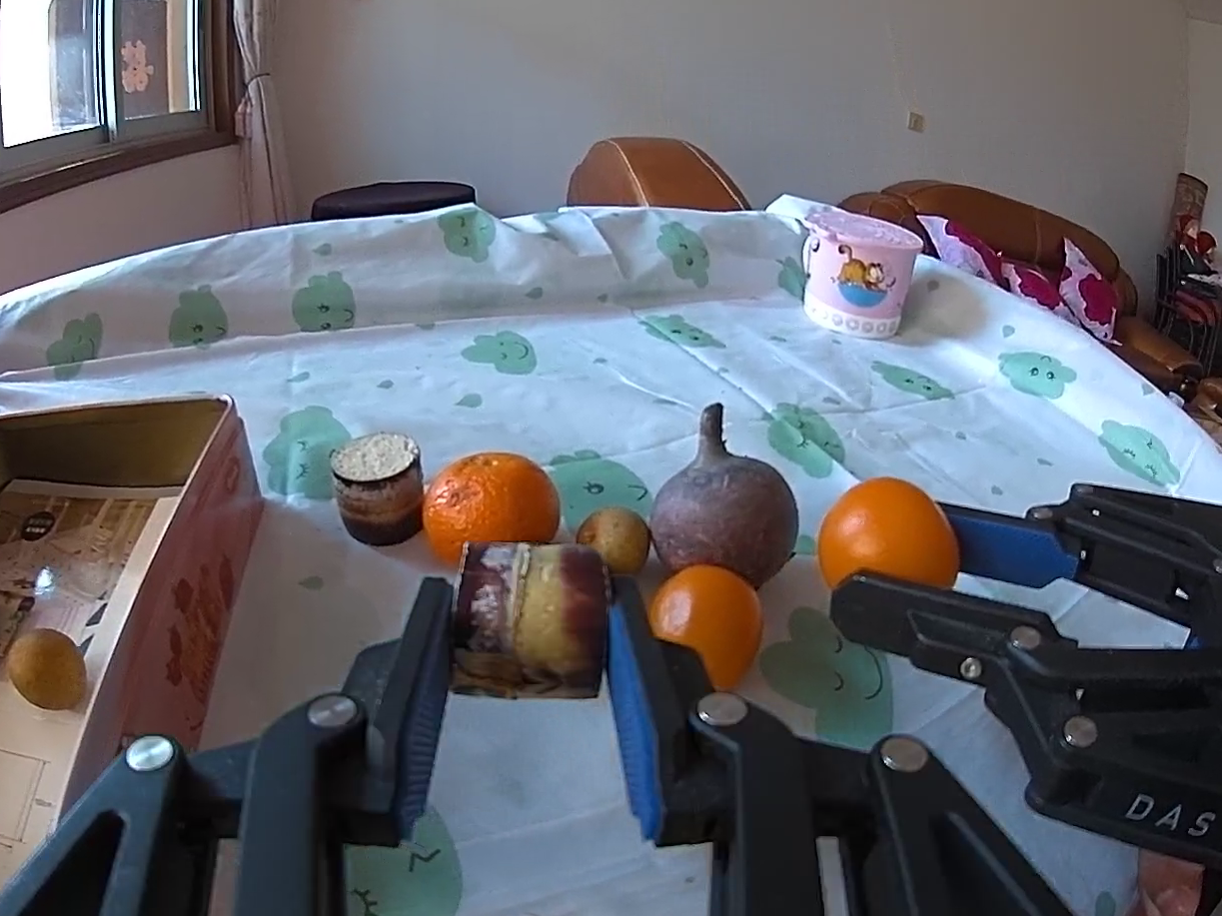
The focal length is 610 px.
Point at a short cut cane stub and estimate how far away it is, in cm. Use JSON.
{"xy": [378, 487], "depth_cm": 20.9}
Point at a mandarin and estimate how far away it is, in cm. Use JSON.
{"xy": [491, 507], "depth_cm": 19.2}
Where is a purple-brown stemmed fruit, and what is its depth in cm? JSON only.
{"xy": [725, 517], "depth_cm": 17.6}
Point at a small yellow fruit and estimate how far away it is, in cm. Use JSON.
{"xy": [46, 664], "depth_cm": 12.9}
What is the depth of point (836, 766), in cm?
6.8
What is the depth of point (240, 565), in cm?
19.9
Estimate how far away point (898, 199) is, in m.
2.117
